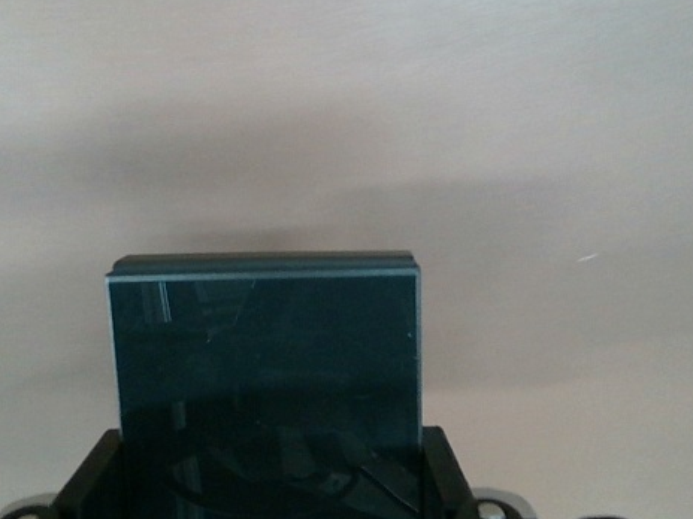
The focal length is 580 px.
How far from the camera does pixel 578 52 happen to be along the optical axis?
0.642ft

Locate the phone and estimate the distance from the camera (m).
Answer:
(263, 415), 0.131 m

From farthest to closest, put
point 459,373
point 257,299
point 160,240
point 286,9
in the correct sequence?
1. point 459,373
2. point 160,240
3. point 286,9
4. point 257,299

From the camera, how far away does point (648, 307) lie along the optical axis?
0.752ft

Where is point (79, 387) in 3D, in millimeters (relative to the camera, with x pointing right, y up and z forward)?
(-111, -53, 236)

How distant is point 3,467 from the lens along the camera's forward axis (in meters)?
0.250

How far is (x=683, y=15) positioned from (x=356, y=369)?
164 mm

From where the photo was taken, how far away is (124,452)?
0.437 ft

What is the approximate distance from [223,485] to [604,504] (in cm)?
19.8

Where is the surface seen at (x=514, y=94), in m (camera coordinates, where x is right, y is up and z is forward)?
(0.058, 0.057, 0.200)

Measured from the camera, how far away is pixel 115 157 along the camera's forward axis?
0.204 m

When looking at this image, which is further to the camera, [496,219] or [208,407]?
[496,219]

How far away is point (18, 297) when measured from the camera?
222 millimetres

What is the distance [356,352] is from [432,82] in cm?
11.0

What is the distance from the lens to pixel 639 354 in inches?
9.30

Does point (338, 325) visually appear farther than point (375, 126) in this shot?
No

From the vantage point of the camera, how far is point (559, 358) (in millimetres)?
236

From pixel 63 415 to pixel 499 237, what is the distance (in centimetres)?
19.3
